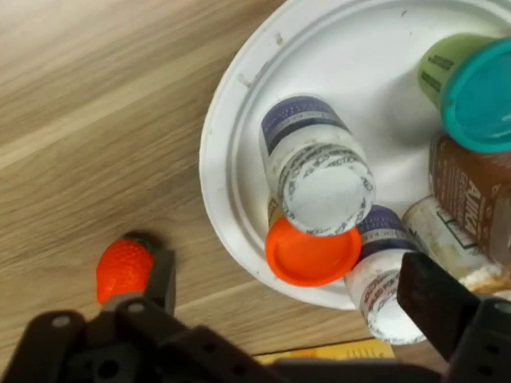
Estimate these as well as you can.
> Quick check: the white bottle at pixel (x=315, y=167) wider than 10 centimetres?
no
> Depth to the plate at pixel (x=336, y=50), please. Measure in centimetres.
roughly 22.3 centimetres
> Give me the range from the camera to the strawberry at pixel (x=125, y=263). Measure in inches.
roughly 10.3 inches
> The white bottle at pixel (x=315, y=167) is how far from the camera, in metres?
roughly 0.169 metres
